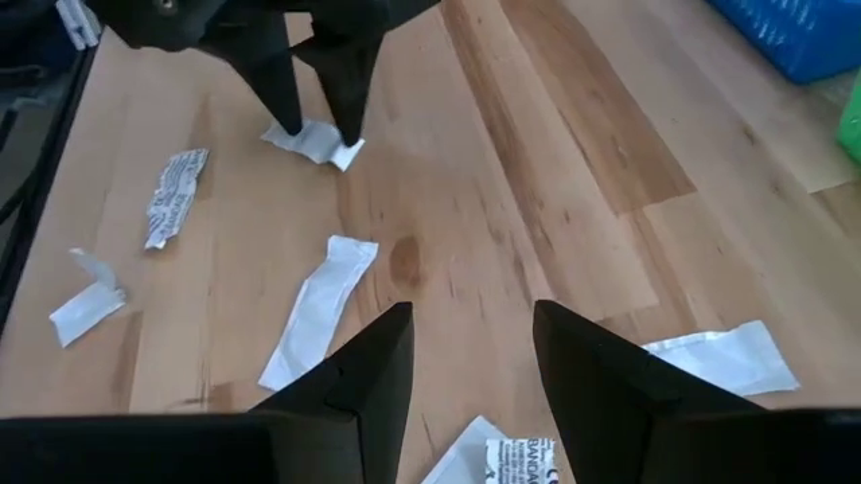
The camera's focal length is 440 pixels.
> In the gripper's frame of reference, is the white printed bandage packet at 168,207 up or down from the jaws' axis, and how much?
down: 2.3 centimetres
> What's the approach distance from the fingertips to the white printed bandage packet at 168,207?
17.7 centimetres
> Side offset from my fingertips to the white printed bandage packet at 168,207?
left: 18.8 centimetres
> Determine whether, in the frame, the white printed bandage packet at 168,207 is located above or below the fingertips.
above
